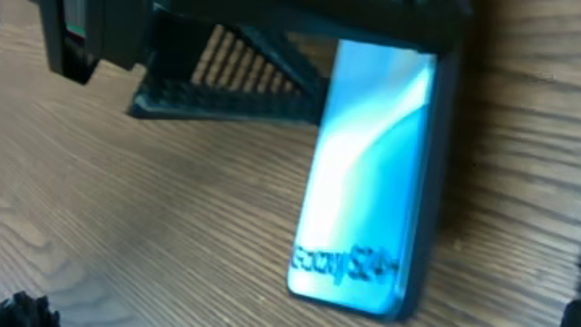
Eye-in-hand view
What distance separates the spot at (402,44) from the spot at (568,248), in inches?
3.2 inches
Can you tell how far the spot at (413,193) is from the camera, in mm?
131 millimetres
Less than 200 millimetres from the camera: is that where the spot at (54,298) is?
nope
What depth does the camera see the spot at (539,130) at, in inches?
6.7 inches
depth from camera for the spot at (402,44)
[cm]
13.1 centimetres
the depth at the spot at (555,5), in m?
0.174 metres
